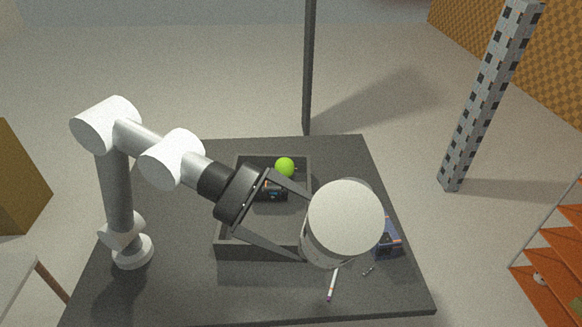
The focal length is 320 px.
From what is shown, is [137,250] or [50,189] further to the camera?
[50,189]

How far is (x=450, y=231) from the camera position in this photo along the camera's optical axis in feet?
6.054

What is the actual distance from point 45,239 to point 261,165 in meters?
1.472

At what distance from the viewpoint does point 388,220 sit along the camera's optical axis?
0.897m

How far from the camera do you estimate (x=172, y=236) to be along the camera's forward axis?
0.937 metres

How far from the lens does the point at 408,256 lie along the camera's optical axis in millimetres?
890

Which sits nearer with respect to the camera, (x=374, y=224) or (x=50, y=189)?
(x=374, y=224)

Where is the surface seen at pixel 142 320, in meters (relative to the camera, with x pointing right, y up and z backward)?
(-0.346, -0.366, -0.752)

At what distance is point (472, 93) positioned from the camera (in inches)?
69.49

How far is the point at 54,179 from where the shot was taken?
7.083 ft

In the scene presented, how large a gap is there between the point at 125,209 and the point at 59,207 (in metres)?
1.626

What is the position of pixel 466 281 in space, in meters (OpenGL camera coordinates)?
(0.870, -0.589, -1.602)

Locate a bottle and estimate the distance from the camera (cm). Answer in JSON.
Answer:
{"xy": [340, 225], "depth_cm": 36.3}

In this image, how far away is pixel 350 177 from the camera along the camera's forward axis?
109.4 cm

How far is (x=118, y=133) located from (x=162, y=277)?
461 millimetres

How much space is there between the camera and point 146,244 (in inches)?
34.39

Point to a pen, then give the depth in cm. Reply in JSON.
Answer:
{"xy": [332, 285], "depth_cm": 81.4}

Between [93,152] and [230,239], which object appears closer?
[93,152]

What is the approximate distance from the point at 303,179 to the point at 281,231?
0.241m
